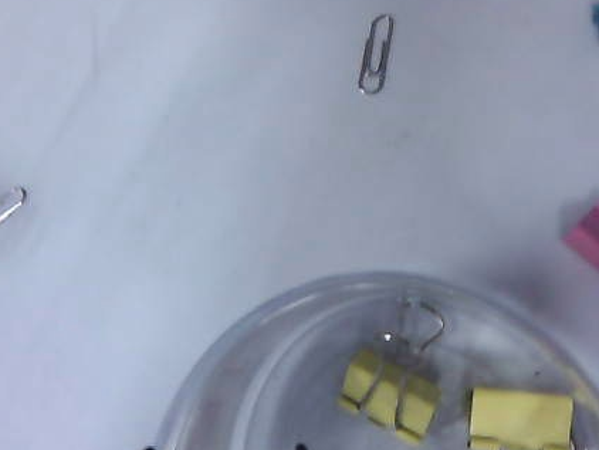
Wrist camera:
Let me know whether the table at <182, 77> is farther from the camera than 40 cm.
Nope.
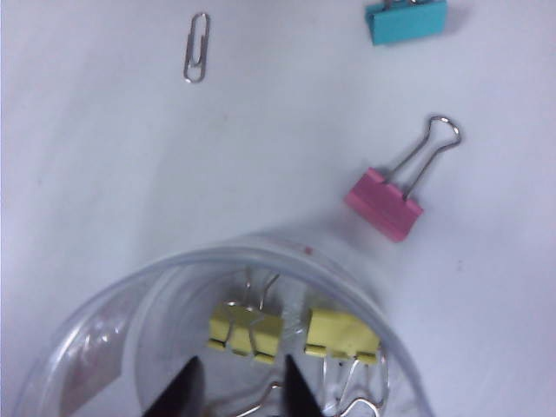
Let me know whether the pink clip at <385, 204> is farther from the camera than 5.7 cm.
Yep.
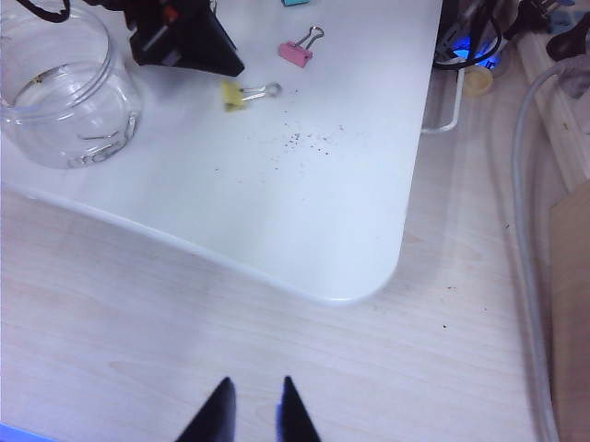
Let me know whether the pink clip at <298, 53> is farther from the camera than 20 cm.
Yep.
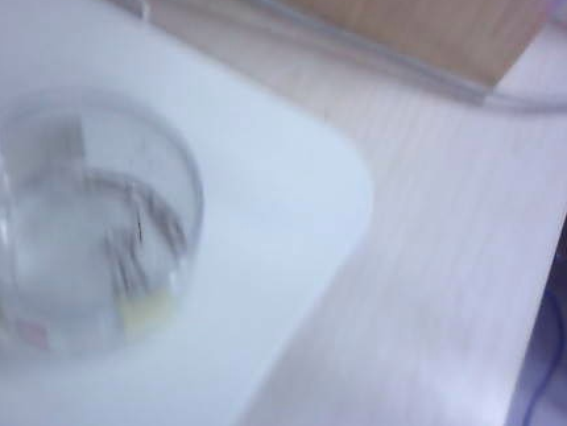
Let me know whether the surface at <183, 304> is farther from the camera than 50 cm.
Nope.
